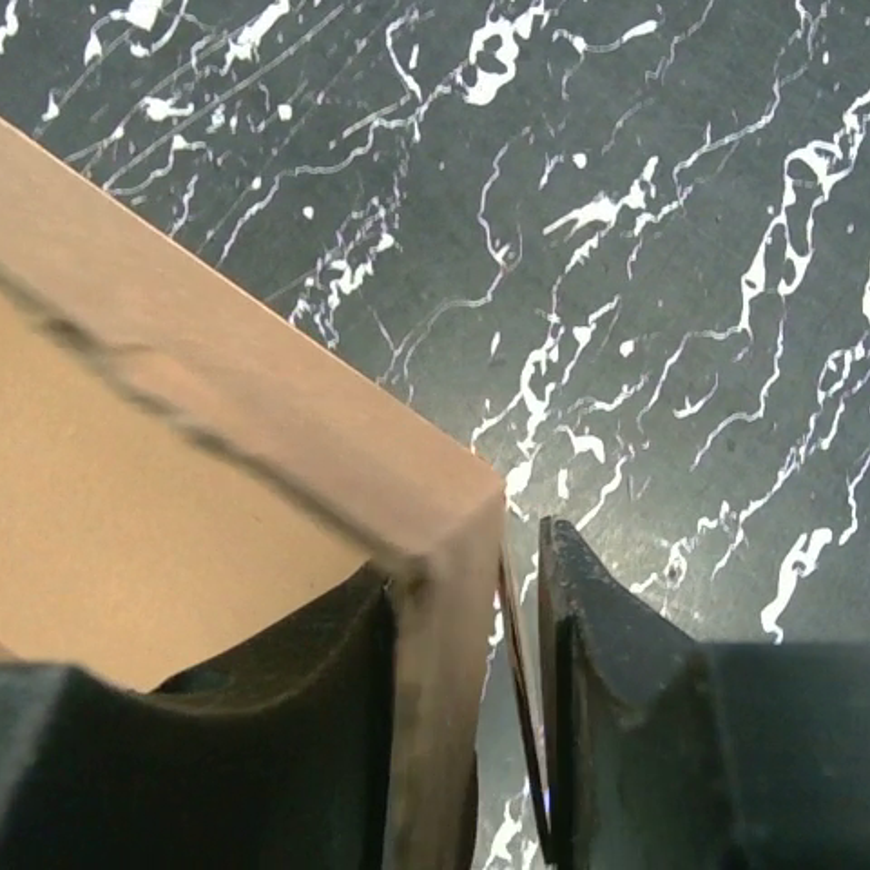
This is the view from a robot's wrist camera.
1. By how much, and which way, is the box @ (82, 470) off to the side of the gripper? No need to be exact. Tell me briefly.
Just about 7 inches to the left.
